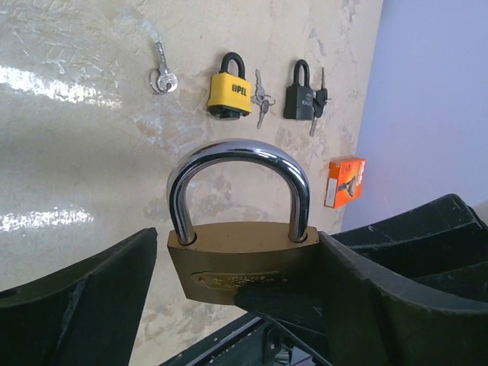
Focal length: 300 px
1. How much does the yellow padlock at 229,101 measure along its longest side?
Approximately 7.0 cm.
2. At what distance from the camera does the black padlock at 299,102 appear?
Estimated at 42.9 cm.
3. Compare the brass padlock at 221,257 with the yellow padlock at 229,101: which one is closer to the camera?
The brass padlock is closer to the camera.
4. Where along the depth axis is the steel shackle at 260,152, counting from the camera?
9.9 cm or so.
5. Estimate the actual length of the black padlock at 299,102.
It comes to about 8.7 cm.
